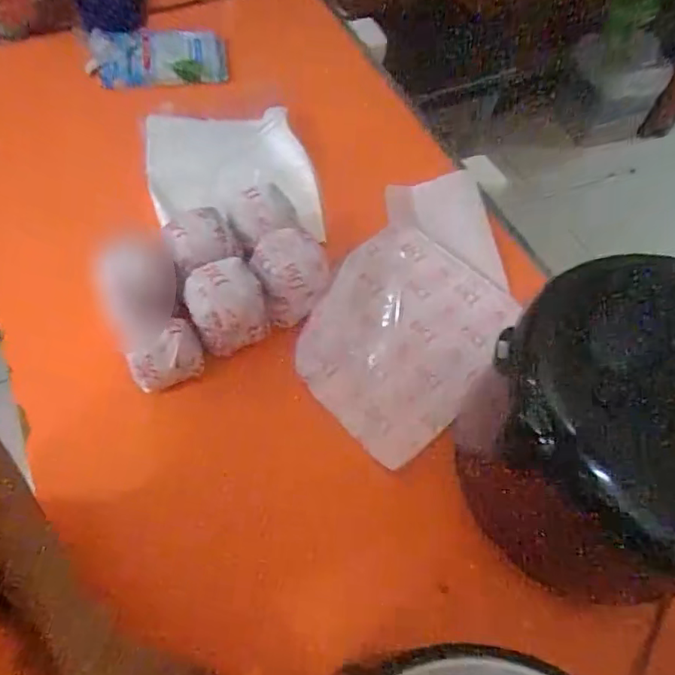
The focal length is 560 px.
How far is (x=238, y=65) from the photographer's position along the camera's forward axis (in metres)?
1.076

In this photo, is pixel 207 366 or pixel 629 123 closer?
pixel 207 366

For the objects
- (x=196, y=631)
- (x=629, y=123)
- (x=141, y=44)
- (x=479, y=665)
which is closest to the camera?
(x=479, y=665)

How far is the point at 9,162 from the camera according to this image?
3.078 feet

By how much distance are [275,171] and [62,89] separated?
1.347 feet

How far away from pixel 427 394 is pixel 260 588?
0.932ft

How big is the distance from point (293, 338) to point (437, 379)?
0.180m

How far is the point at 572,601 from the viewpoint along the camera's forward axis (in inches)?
21.41

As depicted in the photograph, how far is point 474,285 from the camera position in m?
0.750

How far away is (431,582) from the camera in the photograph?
58.6cm

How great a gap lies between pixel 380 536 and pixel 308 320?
0.252 meters

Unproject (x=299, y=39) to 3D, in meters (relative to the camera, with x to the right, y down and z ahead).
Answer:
(-0.072, -0.544, 1.015)

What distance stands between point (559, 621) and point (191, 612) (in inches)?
14.56

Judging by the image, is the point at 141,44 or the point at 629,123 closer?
the point at 141,44

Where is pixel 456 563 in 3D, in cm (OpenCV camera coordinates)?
(12.0, 23.0, 58.4)

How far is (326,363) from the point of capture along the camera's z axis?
67.3 cm

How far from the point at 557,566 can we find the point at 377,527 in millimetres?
177

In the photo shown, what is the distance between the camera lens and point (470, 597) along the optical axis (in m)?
0.573

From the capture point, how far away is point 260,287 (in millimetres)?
635

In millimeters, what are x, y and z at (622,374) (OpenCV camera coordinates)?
(240, 31, 492)

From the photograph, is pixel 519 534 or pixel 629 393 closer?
pixel 629 393

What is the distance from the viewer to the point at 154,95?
0.869m

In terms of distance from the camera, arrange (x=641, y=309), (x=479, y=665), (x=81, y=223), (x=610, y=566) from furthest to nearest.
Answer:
(x=81, y=223), (x=610, y=566), (x=641, y=309), (x=479, y=665)
